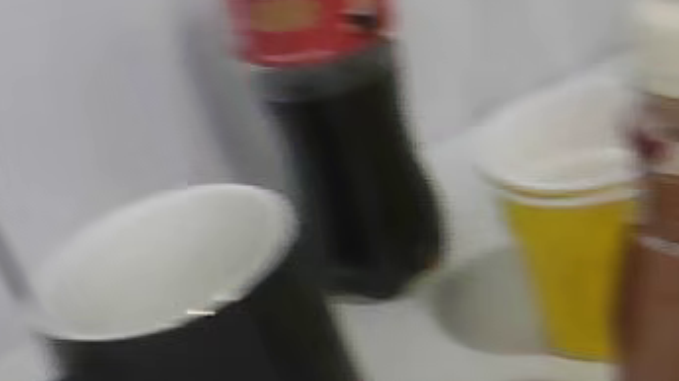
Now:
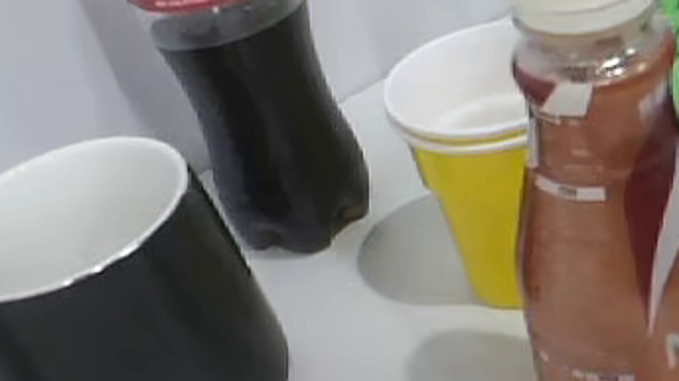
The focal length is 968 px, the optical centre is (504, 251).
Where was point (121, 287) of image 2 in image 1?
[223, 329]
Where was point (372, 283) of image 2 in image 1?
[450, 331]
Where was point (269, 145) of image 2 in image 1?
[357, 195]
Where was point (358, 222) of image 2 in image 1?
[435, 270]
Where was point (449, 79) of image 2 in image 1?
[538, 138]
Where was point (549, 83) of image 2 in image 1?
[662, 144]
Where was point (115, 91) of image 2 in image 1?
[208, 139]
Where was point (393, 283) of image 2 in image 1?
[472, 331]
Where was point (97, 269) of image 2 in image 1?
[203, 309]
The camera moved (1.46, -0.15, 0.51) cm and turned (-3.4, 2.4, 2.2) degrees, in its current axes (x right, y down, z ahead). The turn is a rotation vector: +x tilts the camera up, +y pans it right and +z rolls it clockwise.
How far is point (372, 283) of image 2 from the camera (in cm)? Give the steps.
Same point in image 1: (450, 331)
Lens distortion: small
Without the rotation = (450, 331) rotated by (3.4, -2.4, -2.2) degrees = (411, 276)
Shift in x = 411 - 372 = 39 px
Pixels from centre = 411 - 504 = -93 px
Depth = (focal length * move right - pixels from centre * move ahead) / shift = (968 * 1.46 - (-93) * 0.51) / 39 = (1413.28 - (-47.43)) / 39 = 1460.71 / 39 = 37.5 cm
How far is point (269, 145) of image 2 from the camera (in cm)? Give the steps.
Same point in image 1: (357, 195)
Lens distortion: small
Without the rotation = (357, 195) rotated by (3.4, -2.4, -2.2) degrees = (311, 143)
Shift in x = 311 - 269 = 42 px
Pixels from centre = 311 - 504 = -193 px
Depth = (focal length * move right - pixels from centre * move ahead) / shift = (968 * 1.46 - (-193) * 0.51) / 42 = (1413.28 - (-98.43)) / 42 = 1511.71 / 42 = 36.0 cm
